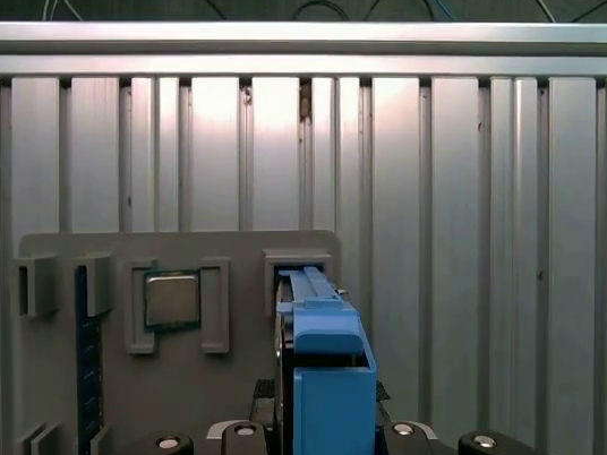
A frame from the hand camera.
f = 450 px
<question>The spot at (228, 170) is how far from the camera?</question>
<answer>29.7 centimeters</answer>
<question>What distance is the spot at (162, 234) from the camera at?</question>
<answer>28.7 centimeters</answer>
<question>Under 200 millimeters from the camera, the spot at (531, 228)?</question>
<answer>Nope</answer>
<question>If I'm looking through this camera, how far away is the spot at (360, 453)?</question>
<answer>11.1 centimeters</answer>
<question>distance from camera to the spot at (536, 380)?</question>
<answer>30.8 centimeters</answer>
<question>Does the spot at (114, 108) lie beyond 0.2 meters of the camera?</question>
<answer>Yep</answer>
